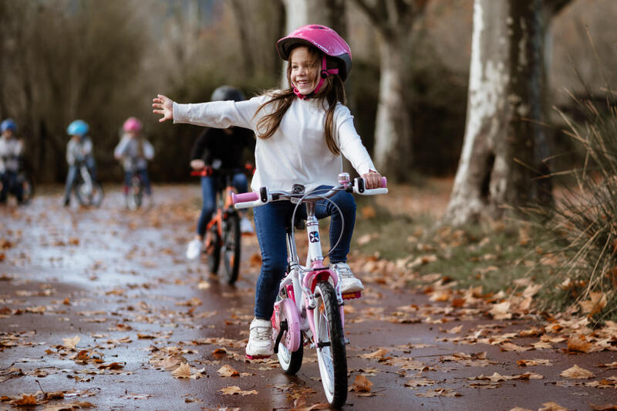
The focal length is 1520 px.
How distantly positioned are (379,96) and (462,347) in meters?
43.5

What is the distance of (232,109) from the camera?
8.91 meters

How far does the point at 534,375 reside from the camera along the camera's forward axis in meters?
9.30

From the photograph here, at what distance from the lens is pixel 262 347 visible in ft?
30.3

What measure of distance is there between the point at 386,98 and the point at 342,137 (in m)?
39.1

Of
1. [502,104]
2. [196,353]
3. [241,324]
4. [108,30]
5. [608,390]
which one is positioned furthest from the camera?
[108,30]

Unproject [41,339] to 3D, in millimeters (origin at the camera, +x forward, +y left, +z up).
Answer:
(11289, 1991, -997)

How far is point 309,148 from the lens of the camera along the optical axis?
8.84 meters

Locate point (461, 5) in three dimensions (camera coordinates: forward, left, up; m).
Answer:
(68.87, -6.96, 9.10)

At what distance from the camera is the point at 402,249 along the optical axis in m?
19.3

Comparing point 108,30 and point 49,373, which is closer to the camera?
point 49,373

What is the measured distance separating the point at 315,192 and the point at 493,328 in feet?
13.2

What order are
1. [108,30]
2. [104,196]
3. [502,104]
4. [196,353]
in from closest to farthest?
[196,353], [502,104], [104,196], [108,30]

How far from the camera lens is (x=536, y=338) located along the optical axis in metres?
11.2

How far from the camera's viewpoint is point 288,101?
894 centimetres

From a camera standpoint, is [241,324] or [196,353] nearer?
[196,353]

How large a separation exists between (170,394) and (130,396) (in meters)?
0.26

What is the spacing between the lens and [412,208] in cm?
3506

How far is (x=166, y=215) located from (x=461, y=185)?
1403 centimetres

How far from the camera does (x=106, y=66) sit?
5150 centimetres

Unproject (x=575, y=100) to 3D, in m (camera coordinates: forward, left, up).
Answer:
(12.62, -2.23, 0.88)

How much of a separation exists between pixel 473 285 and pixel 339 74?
633cm

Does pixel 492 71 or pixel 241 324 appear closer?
pixel 241 324
